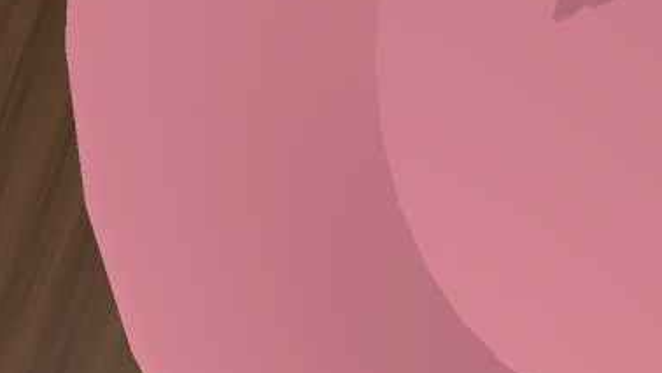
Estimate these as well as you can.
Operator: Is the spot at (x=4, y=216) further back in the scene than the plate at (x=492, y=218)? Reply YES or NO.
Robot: NO
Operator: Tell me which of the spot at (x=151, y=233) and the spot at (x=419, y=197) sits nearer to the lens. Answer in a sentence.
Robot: The spot at (x=151, y=233) is in front.
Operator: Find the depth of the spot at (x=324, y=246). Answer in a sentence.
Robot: It's about 167 millimetres away.
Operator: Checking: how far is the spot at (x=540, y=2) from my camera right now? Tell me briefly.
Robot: Around 187 millimetres.
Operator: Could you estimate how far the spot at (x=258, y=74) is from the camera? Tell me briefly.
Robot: 159 millimetres from the camera.
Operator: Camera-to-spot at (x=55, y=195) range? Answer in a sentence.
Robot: I'd estimate 159 millimetres.
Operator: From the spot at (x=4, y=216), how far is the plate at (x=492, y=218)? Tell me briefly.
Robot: Around 87 millimetres.
